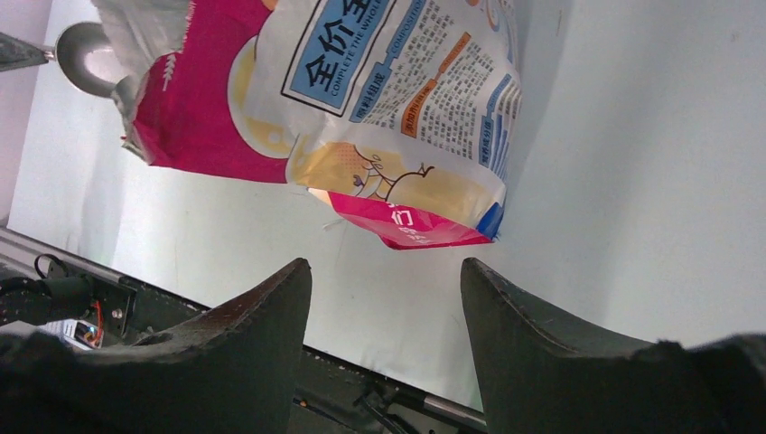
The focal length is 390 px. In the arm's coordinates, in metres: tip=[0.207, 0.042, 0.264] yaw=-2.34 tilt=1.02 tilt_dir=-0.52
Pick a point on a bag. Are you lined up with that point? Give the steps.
Bag: at (344, 97)
Where the gripper would land if lowered vertically: (485, 257)
Error right in the picture ~ -0.029 m
Error up in the picture ~ 0.079 m
Picture right, in the arm's axes = (cos(yaw), sin(yaw)) = (cos(-2.34), sin(-2.34)) = (-0.696, -0.718)
Picture up, in the arm's axes = (-sin(yaw), cos(yaw)) = (0.718, -0.696)
Move = error right * picture right + error up * picture up = -0.029 * (-0.696, -0.718) + 0.079 * (0.718, -0.696) = (0.077, -0.034) m
Target = tip + move = (0.207, 0.042) + (0.077, -0.034) = (0.284, 0.008) m
Length of the move = sqrt(0.077**2 + (-0.034)**2) = 0.084 m
Lined up (within 0.02 m)? 0.084 >= 0.02, so no
